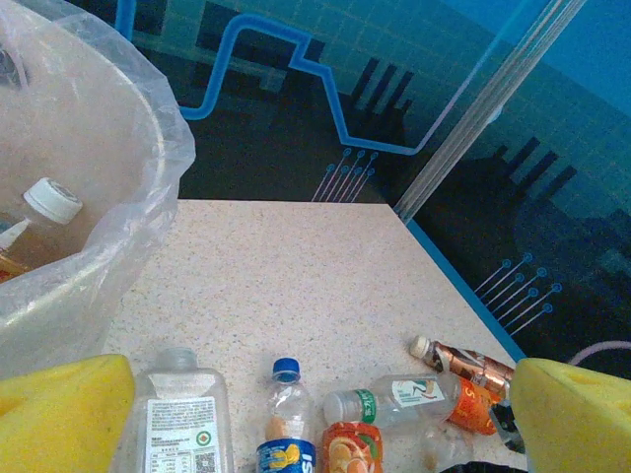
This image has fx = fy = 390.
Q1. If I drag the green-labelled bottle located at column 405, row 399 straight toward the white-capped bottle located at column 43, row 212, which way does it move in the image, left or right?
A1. Left.

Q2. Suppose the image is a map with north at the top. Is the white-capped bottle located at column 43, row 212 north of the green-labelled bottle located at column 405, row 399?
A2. Yes.

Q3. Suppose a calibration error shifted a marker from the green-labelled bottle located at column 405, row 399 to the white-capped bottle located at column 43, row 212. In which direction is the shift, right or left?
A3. Left.

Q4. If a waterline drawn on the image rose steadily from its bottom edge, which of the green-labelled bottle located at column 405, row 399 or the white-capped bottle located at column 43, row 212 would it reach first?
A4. The green-labelled bottle.

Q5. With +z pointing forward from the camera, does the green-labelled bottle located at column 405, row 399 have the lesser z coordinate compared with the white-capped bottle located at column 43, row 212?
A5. No.

